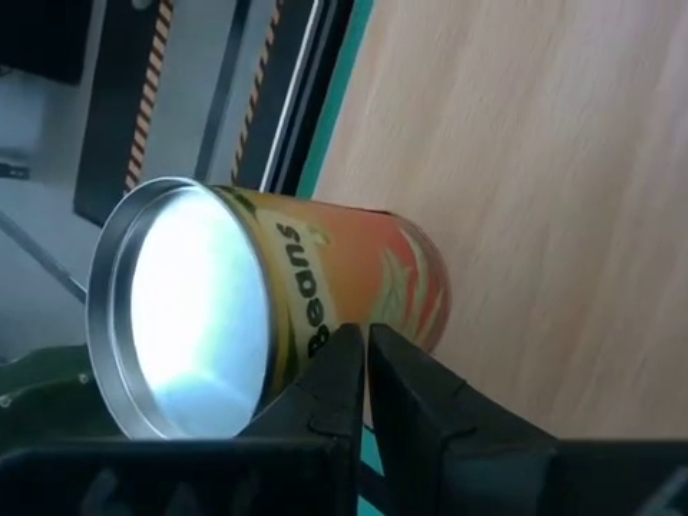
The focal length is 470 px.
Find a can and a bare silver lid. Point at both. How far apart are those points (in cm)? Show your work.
Can: pixel (237, 270), depth ≈ 10.7 cm
Bare silver lid: pixel (179, 306), depth ≈ 11.9 cm
Offset across the image ≈ 1.9 cm
Depth offset = 11.9 - 10.7 = 1.2 cm
Total distance = sqrt(offset across the image^2 + depth offset^2) = sqrt(1.9^2 + 1.2^2) = 2.2 cm
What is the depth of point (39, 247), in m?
2.396
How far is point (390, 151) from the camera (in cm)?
18.3
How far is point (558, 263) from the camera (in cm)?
14.9
